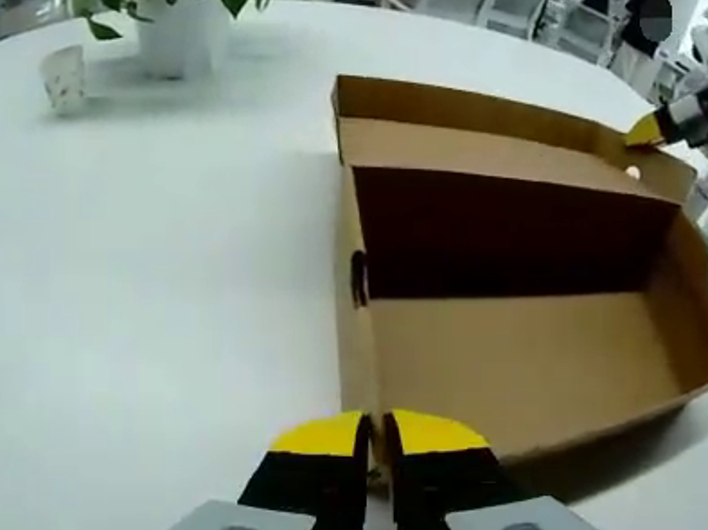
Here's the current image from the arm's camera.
Which is the far one, the white counter located at column 79, row 286 or the spot at column 453, row 108?
Answer: The spot at column 453, row 108, I'd say.
Which is the far one, the spot at column 259, row 6 or the spot at column 106, row 47?
Answer: The spot at column 106, row 47, I'd say.
Which is the far one, the spot at column 182, row 428 or the spot at column 581, row 40?
Answer: The spot at column 581, row 40, I'd say.
Which is the far one, the spot at column 130, row 126 or the spot at column 496, row 18?
Answer: The spot at column 496, row 18, I'd say.
